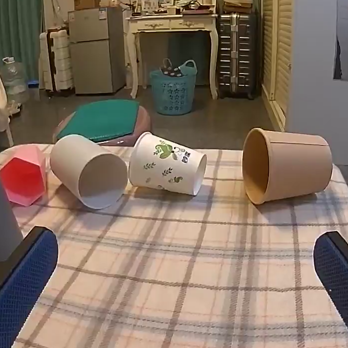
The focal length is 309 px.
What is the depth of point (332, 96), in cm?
134.2
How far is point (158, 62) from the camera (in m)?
2.830
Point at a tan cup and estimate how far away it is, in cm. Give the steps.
Pixel: (288, 172)
Edges: (287, 133), (287, 198)
Span in pixels = 198 − 133 = 65 px
Physical span ≈ 7.5 cm
Depth = focal length × physical span / span in pixels = 309 × 7.5 / 65 = 35.7 cm
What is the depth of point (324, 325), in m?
0.198
